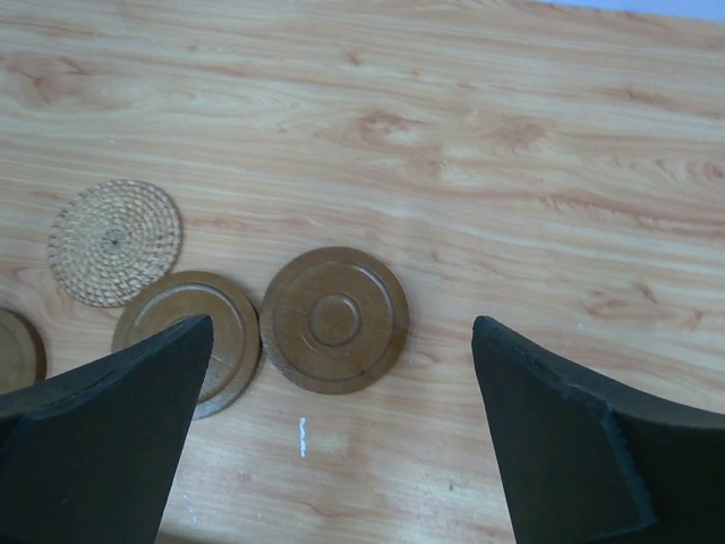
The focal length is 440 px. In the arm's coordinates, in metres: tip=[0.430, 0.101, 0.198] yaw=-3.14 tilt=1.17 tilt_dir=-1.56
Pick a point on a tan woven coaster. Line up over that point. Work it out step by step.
Tan woven coaster: pixel (114, 243)
Going straight down, the gripper lands at: (355, 370)
Error right in the picture ≈ -0.193 m
Error up in the picture ≈ 0.099 m
Picture right, in the arm's axes = (cos(yaw), sin(yaw)) = (cos(-3.14), sin(-3.14)) = (-1.000, -0.002)
Picture up, in the arm's axes = (-sin(yaw), cos(yaw)) = (0.002, -1.000)
Move = error right × picture right + error up × picture up = -0.193 × (-1.000, -0.002) + 0.099 × (0.002, -1.000) = (0.193, -0.099) m
Goal = tip + move = (0.430, 0.101) + (0.193, -0.099) = (0.623, 0.002) m
Length of the move = √(0.193² + (-0.099)²) = 0.217 m
Lined up to begin with (within 0.02 m)? 0.217 ≥ 0.02, so no
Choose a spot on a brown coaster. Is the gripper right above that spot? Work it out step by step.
Brown coaster: pixel (333, 322)
Going straight down, the gripper lands at: (355, 370)
Error right in the picture ≈ -0.016 m
Error up in the picture ≈ 0.034 m
Picture right, in the arm's axes = (cos(yaw), sin(yaw)) = (cos(-3.14), sin(-3.14)) = (-1.000, -0.002)
Picture up, in the arm's axes = (-sin(yaw), cos(yaw)) = (0.002, -1.000)
Move = error right × picture right + error up × picture up = -0.016 × (-1.000, -0.002) + 0.034 × (0.002, -1.000) = (0.016, -0.034) m
Goal = tip + move = (0.430, 0.101) + (0.016, -0.034) = (0.446, 0.067) m
Length of the move = √(0.016² + (-0.034)²) = 0.038 m
Lined up (within 0.02 m)? 0.038 ≥ 0.02, so no
